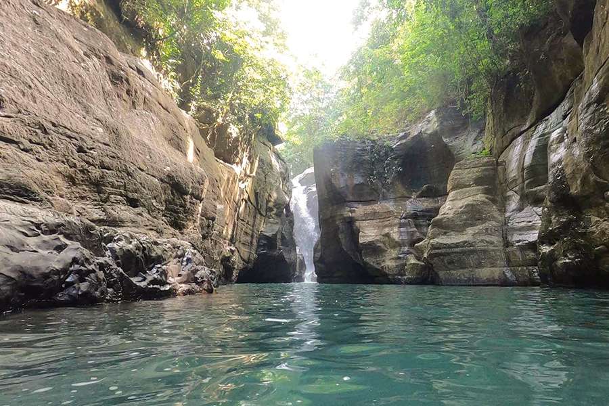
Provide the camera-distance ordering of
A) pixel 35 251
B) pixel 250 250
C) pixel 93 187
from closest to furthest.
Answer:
pixel 35 251 → pixel 93 187 → pixel 250 250

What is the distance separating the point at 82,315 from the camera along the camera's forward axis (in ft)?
12.8

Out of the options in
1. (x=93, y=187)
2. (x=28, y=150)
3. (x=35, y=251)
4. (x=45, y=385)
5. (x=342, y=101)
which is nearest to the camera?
(x=45, y=385)

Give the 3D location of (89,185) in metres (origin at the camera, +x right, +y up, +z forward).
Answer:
(-3.69, 0.31, 6.21)

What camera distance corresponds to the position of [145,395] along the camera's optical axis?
158 centimetres

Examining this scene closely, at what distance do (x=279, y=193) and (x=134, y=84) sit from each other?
1435 cm

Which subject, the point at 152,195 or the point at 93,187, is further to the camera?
the point at 152,195

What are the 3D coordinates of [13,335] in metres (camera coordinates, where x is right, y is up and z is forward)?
(-2.24, -1.02, 2.77)

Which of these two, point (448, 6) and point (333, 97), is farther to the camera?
point (333, 97)

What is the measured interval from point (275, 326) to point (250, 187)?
51.8 ft

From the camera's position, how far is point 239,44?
43.6 feet

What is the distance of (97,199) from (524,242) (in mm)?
10109

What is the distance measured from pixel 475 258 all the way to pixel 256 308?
7887mm

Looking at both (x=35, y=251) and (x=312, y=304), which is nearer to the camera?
(x=35, y=251)

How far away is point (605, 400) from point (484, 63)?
12861mm

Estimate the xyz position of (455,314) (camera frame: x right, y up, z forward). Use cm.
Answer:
(173, -127, 412)

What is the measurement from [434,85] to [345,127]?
19.3 feet

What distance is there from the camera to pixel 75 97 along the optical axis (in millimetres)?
6594

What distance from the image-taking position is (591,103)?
252 inches

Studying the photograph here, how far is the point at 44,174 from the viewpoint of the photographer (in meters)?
5.33

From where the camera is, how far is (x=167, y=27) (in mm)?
11500

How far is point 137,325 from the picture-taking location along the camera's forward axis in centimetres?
337

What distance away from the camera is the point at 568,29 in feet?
29.1
